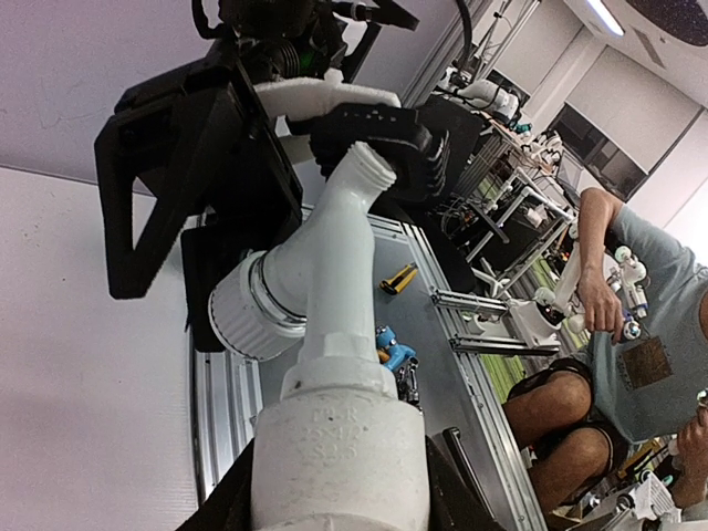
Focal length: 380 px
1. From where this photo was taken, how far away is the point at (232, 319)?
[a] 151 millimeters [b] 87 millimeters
[a] 151 millimeters
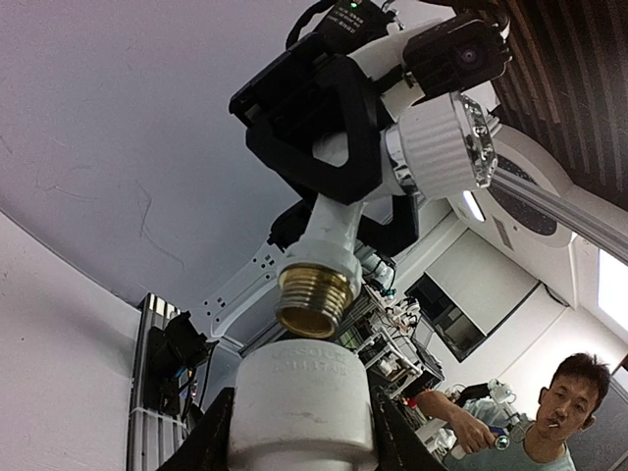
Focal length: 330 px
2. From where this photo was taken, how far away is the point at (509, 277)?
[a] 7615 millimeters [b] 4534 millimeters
[b] 4534 millimeters
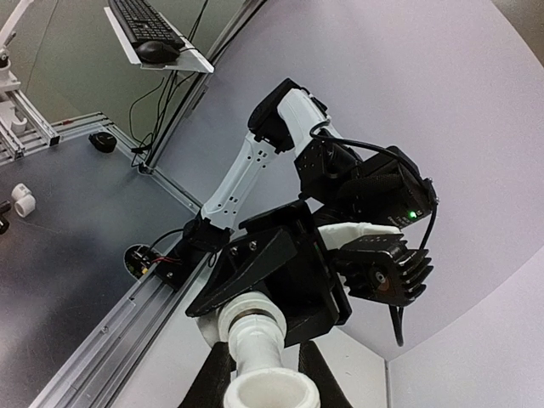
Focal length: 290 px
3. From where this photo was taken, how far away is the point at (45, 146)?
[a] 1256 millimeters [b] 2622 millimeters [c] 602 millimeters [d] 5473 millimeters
[c] 602 millimeters
